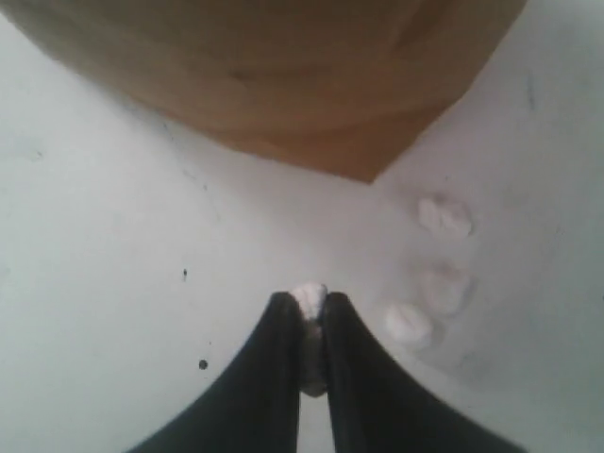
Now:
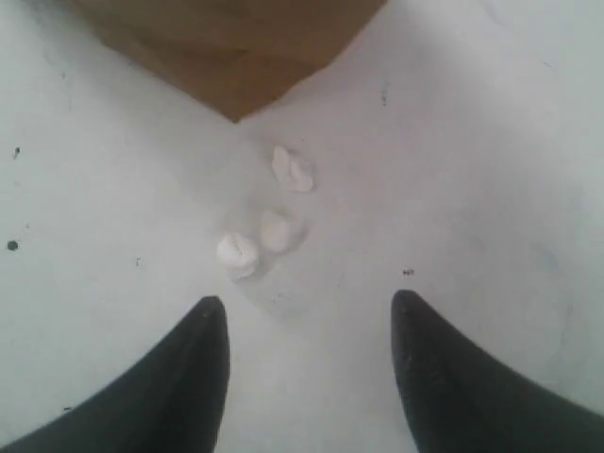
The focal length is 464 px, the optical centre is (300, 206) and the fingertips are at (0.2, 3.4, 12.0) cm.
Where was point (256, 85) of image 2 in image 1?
[383, 145]
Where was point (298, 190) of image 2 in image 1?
[455, 238]
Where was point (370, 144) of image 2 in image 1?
[527, 164]
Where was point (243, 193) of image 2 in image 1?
[395, 257]
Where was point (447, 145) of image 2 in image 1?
out of view
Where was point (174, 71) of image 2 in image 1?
[299, 157]
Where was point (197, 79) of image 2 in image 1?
[323, 158]
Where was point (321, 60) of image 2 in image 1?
[450, 98]
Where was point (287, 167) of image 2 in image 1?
[438, 217]
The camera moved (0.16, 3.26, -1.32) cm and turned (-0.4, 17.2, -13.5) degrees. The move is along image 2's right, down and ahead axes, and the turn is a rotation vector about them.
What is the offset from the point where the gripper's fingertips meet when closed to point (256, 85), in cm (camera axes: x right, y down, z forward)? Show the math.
Match in image 1: (383, 145)
Lens distortion: small
With the camera's turn undone = (383, 145) rotated by (0.4, -17.2, 13.5) degrees = (256, 147)
Shift in y = 147 - 85 = 62 px
Pixels from centre = 147 - 206 = -59 px
Depth = (focal length * move down - pixels from centre * move ahead) / shift = (464 * 3.26 - (-59) * (-1.32)) / 62 = (1512.64 - 77.88) / 62 = 1434.76 / 62 = 23.1 cm
Right of the camera = (x - centre x) * depth / focal length = (256 - 300) * 23.1 / 464 = -2.2 cm
Down from the camera = (y - centre y) * depth / focal length = (85 - 206) * 23.1 / 464 = -6.0 cm
From the fingertips = (right, down, depth) - fingertips = (-2.2, -6.0, 23.1) - (0.2, 3.4, 12.0) = (-2.4, -9.4, 11.1) cm
Would closing now pinch that exact spot? no
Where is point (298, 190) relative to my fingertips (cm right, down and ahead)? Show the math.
Match in image 1: (455, 238)
Lens distortion: small
With the camera's turn undone = (455, 238) rotated by (0.4, -17.2, 13.5) degrees = (301, 251)
Shift in y = 251 - 190 = 61 px
Pixels from centre = 251 - 206 = 45 px
Depth = (focal length * move down - pixels from centre * move ahead) / shift = (464 * 3.26 - 45 * (-1.32)) / 61 = (1512.64 - (-59.4)) / 61 = 1572.04 / 61 = 25.8 cm
Right of the camera = (x - centre x) * depth / focal length = (298 - 300) * 25.8 / 464 = -0.1 cm
Down from the camera = (y - centre y) * depth / focal length = (190 - 206) * 25.8 / 464 = -0.9 cm
From the fingertips = (right, down, depth) - fingertips = (-0.1, -0.9, 25.8) - (0.2, 3.4, 12.0) = (-0.3, -4.3, 13.8) cm
Would closing now pinch that exact spot? no
